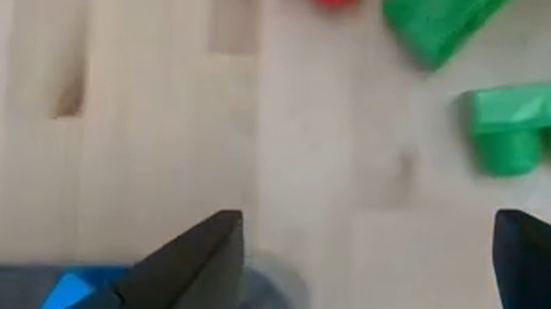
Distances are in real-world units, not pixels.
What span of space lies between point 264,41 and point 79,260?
5.73 inches

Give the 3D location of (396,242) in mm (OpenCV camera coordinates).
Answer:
(57, 41, 276)

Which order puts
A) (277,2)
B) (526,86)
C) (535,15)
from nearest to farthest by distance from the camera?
(526,86)
(535,15)
(277,2)

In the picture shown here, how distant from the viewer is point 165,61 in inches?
12.09

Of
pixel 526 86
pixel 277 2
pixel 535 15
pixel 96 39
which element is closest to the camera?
pixel 526 86

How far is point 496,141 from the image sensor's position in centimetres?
24.5

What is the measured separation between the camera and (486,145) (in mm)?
248

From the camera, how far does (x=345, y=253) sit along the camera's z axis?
0.281 meters

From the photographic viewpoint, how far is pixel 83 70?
31.7 cm

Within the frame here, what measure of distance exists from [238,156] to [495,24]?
138mm

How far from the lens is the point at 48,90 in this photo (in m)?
0.321

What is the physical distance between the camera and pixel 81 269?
28.6 centimetres

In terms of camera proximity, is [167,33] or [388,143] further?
[167,33]

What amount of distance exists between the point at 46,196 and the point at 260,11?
0.146 metres

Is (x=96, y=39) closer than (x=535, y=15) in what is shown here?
No

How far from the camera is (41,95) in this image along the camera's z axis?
32.2 cm

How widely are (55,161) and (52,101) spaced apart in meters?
0.032

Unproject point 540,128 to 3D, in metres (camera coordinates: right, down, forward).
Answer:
(0.120, -0.012, 0.260)

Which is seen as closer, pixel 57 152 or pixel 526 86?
pixel 526 86

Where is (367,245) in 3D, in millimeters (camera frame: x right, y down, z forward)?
(43, 43, 279)

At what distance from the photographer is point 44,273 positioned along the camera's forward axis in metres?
0.315

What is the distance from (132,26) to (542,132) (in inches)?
8.24

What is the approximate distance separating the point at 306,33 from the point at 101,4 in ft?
0.367
